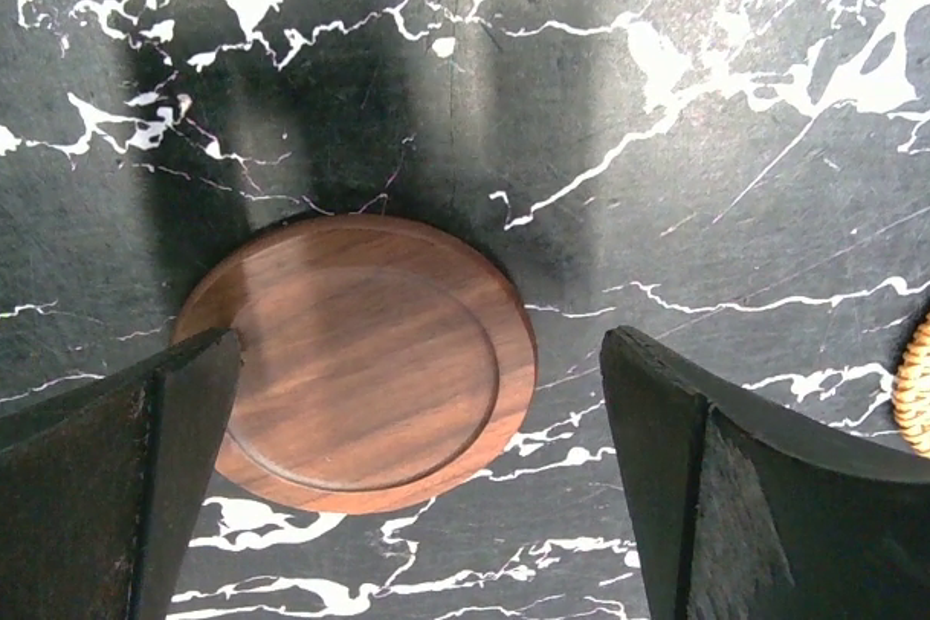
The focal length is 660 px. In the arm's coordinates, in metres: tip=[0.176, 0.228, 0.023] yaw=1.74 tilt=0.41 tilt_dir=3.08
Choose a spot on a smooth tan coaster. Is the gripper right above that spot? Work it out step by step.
Smooth tan coaster: at (373, 313)
Going straight down, the gripper lands at: (413, 335)
Offset right in the image: about -0.008 m
Offset up in the image: about 0.005 m
Image right, in the arm's axes = (cos(yaw), sin(yaw)) = (cos(1.74), sin(1.74)) = (-0.168, 0.986)
Image up, in the arm's axes = (-sin(yaw), cos(yaw)) = (-0.986, -0.168)
Move = offset right * image right + offset up * image up = -0.008 * (-0.168, 0.986) + 0.005 * (-0.986, -0.168) = (-0.004, -0.009) m
New position = tip + move = (0.176, 0.228) + (-0.004, -0.009) = (0.172, 0.219) m
Distance to move = sqrt((-0.004)^2 + (-0.009)^2) = 0.010 m
Lined up (within 0.02 m)? 0.010 < 0.02, so yes
